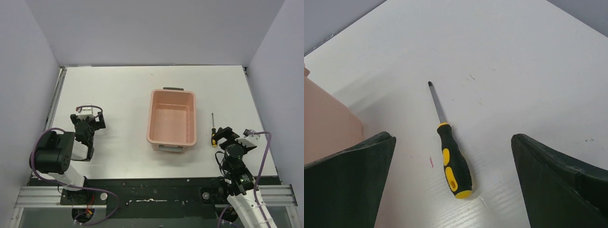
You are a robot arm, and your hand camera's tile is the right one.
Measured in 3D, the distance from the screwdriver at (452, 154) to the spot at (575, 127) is 143 mm.
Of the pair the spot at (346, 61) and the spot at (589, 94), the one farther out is the spot at (346, 61).
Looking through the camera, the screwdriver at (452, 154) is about 239 mm away.
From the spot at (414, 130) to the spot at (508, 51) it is 189 mm.
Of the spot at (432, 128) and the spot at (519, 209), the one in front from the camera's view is the spot at (519, 209).
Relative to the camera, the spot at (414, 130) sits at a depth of 304 mm.
